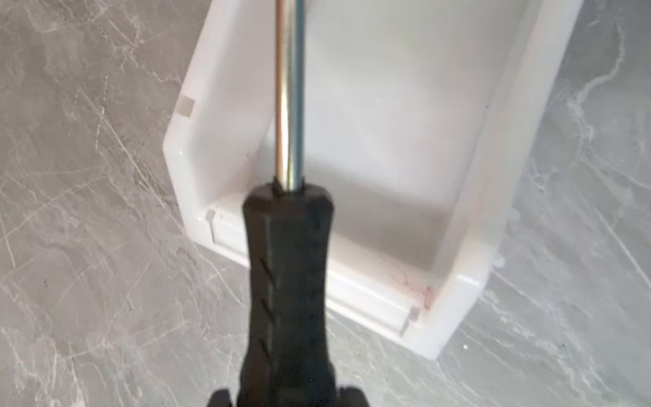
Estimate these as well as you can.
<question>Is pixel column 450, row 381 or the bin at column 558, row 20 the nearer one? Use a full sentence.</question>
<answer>Of the two, pixel column 450, row 381 and the bin at column 558, row 20, the one nearest the camera is the bin at column 558, row 20.</answer>
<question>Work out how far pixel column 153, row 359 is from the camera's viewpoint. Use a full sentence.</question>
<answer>The distance from the camera to pixel column 153, row 359 is 27.1 cm.</answer>
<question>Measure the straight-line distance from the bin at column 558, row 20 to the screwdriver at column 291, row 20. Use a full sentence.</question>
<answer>Taking depth into account, the bin at column 558, row 20 and the screwdriver at column 291, row 20 are 10.6 cm apart.</answer>
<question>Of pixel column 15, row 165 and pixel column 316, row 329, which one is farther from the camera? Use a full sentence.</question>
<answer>When pixel column 316, row 329 and pixel column 15, row 165 are compared by camera distance, the farther is pixel column 15, row 165.</answer>
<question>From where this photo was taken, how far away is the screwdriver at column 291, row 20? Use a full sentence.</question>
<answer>The camera is separated from the screwdriver at column 291, row 20 by 7.8 cm.</answer>
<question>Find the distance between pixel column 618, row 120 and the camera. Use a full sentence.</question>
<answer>The camera sees pixel column 618, row 120 at a depth of 21.7 cm.</answer>
